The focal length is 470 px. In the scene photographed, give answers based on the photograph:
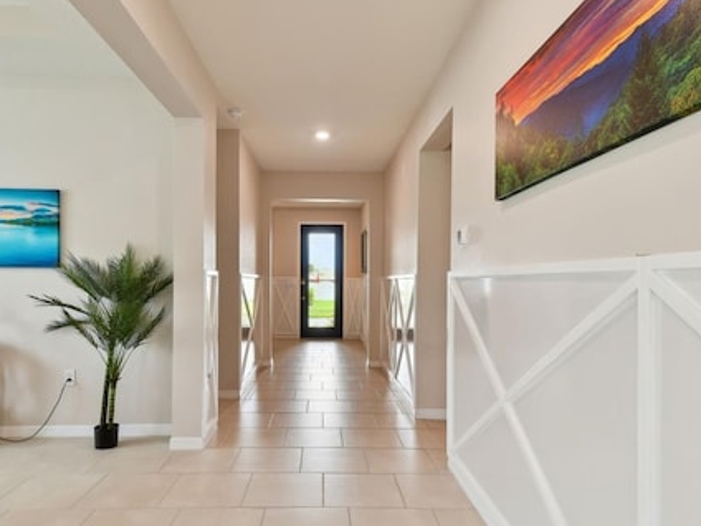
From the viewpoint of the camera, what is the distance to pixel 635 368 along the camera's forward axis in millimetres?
1294

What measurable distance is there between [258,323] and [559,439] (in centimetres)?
484

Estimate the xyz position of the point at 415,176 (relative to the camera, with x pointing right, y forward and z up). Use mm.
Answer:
(574, 4352, 784)

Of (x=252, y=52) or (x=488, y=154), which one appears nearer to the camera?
(x=488, y=154)

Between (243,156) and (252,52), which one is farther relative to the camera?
(243,156)

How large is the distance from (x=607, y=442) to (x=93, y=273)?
3.12 meters

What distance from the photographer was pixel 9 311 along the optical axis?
332 centimetres

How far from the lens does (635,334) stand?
1.29m

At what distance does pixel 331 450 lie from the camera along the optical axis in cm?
319

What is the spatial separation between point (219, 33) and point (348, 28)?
2.57 ft

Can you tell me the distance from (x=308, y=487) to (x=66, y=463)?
1.59 m

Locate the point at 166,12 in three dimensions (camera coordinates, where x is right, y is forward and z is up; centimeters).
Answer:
(-99, 248, 133)

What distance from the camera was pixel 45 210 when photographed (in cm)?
336

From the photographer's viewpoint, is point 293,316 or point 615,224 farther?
point 293,316

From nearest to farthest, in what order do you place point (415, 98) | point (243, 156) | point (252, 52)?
point (252, 52) → point (415, 98) → point (243, 156)

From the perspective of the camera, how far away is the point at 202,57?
315 cm

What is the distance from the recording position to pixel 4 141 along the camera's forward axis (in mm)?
3353

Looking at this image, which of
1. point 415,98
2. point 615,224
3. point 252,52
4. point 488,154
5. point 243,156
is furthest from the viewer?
point 243,156

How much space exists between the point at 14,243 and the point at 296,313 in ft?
19.8

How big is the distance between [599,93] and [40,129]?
11.9ft

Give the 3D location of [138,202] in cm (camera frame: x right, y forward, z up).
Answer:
(-161, 347, 45)

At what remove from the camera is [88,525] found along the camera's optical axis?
216 cm

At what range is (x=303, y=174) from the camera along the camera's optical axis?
652 centimetres
